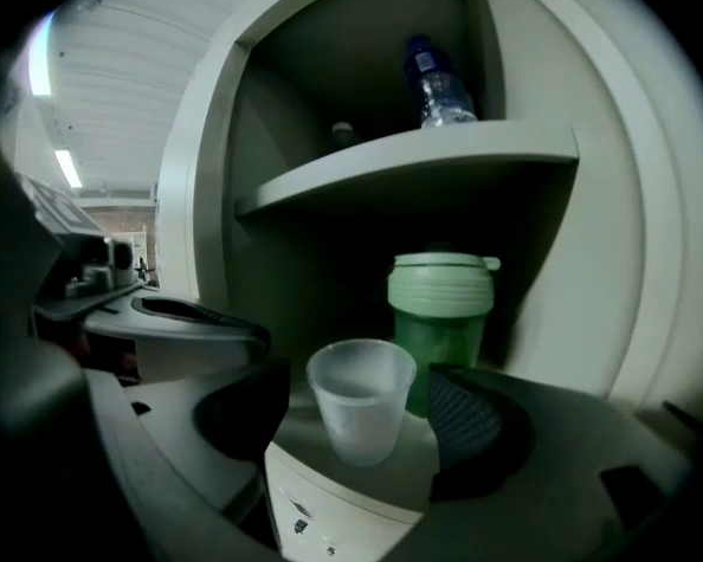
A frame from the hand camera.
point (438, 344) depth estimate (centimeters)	11.4
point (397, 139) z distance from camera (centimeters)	8.7
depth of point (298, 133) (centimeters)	23.8
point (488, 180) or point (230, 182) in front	point (488, 180)
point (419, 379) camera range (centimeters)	12.8
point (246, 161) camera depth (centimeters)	17.5
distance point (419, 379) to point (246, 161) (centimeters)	29.3
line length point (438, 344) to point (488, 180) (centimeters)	13.8
